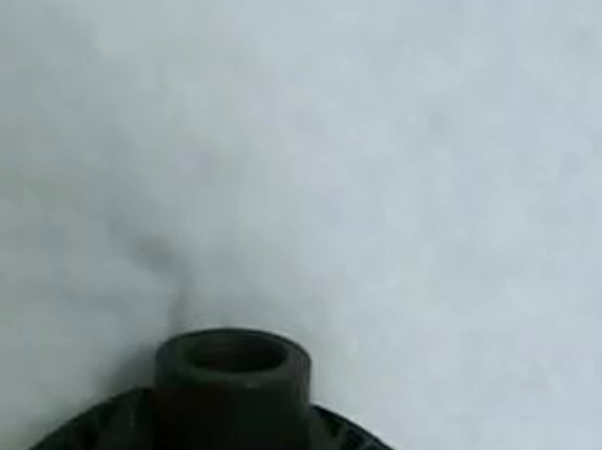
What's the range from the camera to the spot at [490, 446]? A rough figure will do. 17 centimetres.
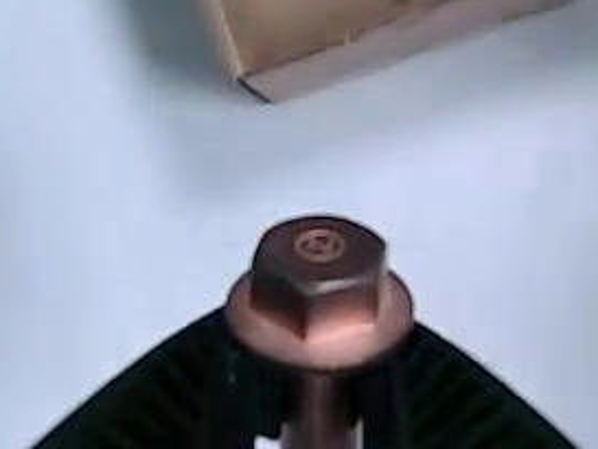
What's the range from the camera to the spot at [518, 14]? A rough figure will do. 26 centimetres.
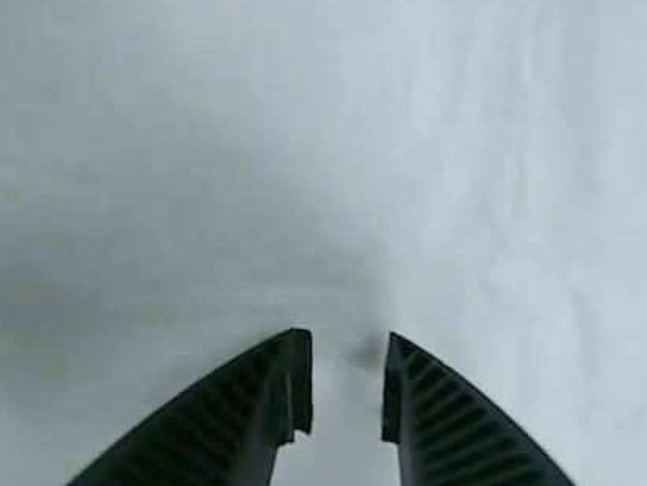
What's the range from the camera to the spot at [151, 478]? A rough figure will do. 9 centimetres.
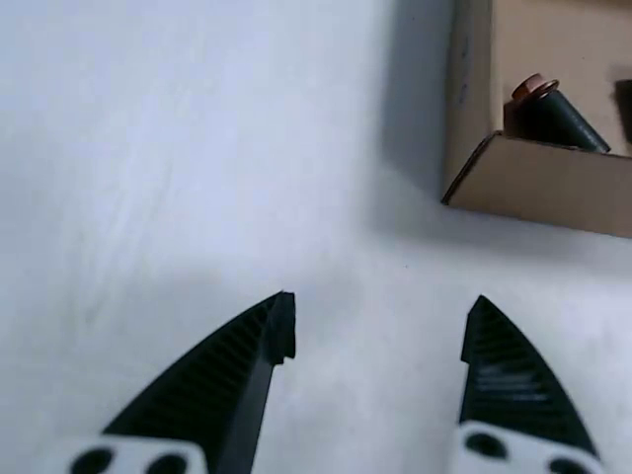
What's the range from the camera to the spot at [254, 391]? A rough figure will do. 10 centimetres.
